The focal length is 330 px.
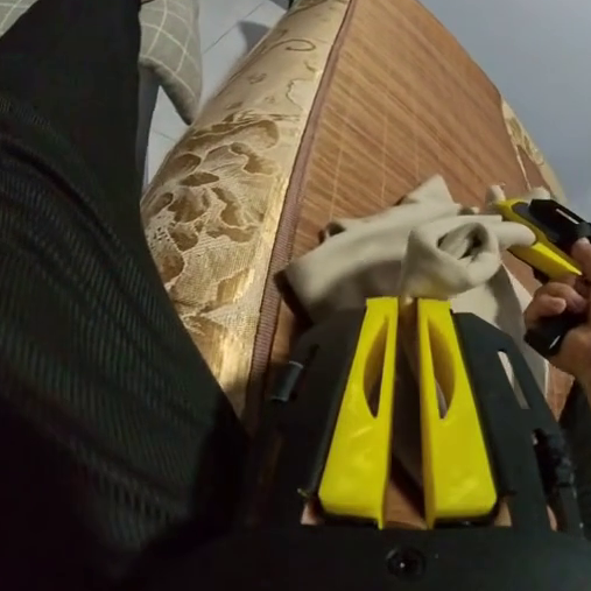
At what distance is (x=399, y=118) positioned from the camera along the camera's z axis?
1.561 feet

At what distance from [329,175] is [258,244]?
124 mm

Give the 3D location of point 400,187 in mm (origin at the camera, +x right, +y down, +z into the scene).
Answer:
(131, -144, 406)

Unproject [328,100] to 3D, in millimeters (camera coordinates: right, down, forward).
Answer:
(27, -244, 380)

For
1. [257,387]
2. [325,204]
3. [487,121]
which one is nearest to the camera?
[257,387]

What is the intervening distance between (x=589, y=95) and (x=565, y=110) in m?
0.193

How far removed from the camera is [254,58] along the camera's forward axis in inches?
17.72

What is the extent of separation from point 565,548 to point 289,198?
0.298m

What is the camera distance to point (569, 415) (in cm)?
49.4

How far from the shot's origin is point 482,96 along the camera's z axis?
938 mm

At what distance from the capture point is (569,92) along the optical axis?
51.19 inches

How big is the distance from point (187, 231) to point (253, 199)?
0.062 meters

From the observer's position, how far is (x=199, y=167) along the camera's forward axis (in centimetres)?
29.9

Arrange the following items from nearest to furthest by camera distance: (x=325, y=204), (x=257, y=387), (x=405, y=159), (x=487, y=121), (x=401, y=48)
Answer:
1. (x=257, y=387)
2. (x=325, y=204)
3. (x=405, y=159)
4. (x=401, y=48)
5. (x=487, y=121)

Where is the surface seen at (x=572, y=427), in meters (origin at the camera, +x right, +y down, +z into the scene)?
(0.533, 0.271, 0.461)

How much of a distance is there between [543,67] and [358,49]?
167.5cm

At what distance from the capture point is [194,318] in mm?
227

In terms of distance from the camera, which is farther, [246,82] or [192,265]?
[246,82]

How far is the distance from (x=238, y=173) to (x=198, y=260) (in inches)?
3.70

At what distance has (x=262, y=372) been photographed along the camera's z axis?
0.756ft

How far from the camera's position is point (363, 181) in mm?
363

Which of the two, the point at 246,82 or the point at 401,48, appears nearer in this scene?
the point at 246,82

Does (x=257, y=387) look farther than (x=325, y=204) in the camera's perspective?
No
